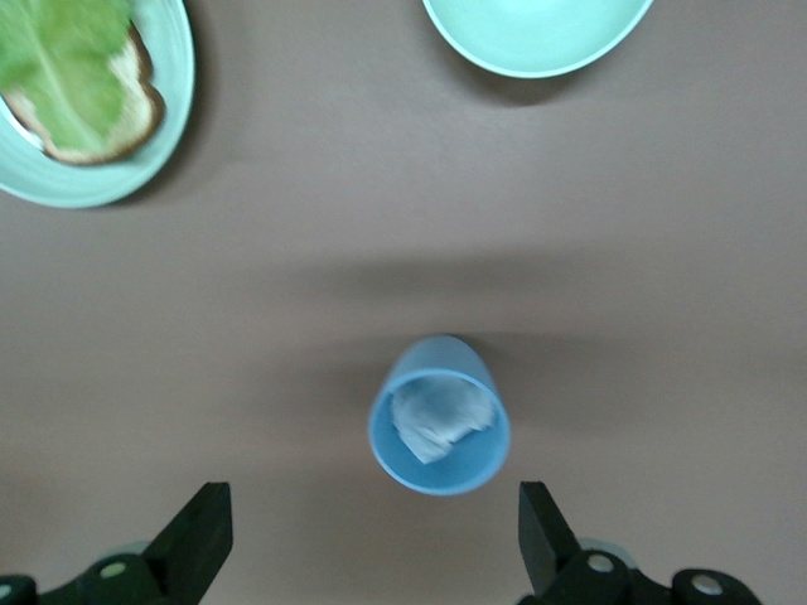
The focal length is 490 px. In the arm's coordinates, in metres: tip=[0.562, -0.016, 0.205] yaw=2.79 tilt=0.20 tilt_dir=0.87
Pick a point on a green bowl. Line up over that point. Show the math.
Green bowl: at (520, 38)
Where the gripper would land: (412, 312)
Error right in the image: about 0.071 m
Error up in the image: about 0.183 m
Image right, in the arm's axes = (cos(yaw), sin(yaw)) = (cos(2.79), sin(2.79)) = (-0.939, 0.344)
Image up, in the arm's axes = (-sin(yaw), cos(yaw)) = (-0.344, -0.939)
Move = error right * image right + error up * image up = 0.071 * (-0.939, 0.344) + 0.183 * (-0.344, -0.939) = (-0.130, -0.147) m
New position = tip + move = (0.562, -0.016) + (-0.130, -0.147) = (0.432, -0.163) m
Length of the move = sqrt((-0.130)^2 + (-0.147)^2) = 0.196 m
Lined up to begin with (within 0.02 m)? 0.196 >= 0.02, so no
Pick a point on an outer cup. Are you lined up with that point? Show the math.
Outer cup: at (477, 456)
Where the gripper would land: (412, 312)
Error right in the image: about 0.044 m
Error up in the image: about -0.070 m
Image right, in the arm's axes = (cos(yaw), sin(yaw)) = (cos(2.79), sin(2.79)) = (-0.939, 0.344)
Image up, in the arm's axes = (-sin(yaw), cos(yaw)) = (-0.344, -0.939)
Move = error right * image right + error up * image up = 0.044 * (-0.939, 0.344) + (-0.070) * (-0.344, -0.939) = (-0.017, 0.081) m
New position = tip + move = (0.562, -0.016) + (-0.017, 0.081) = (0.545, 0.065) m
Length of the move = sqrt((-0.017)^2 + 0.081^2) = 0.083 m
Lined up (within 0.02 m)? 0.083 >= 0.02, so no
